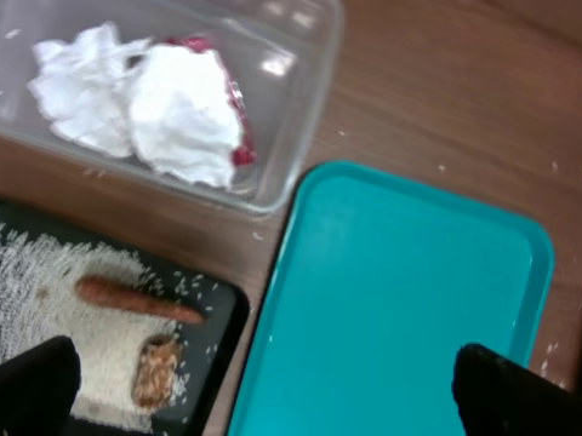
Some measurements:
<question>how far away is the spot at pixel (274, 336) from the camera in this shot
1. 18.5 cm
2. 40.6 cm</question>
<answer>2</answer>
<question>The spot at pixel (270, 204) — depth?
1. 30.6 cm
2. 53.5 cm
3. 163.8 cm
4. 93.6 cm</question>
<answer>1</answer>
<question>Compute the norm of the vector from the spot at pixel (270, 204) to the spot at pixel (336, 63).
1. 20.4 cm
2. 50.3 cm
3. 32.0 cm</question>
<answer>1</answer>
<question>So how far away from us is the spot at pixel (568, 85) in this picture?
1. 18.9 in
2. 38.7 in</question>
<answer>1</answer>
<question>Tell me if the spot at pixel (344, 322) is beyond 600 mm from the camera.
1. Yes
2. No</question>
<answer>2</answer>
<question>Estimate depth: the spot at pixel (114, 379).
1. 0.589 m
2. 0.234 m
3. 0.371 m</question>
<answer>3</answer>
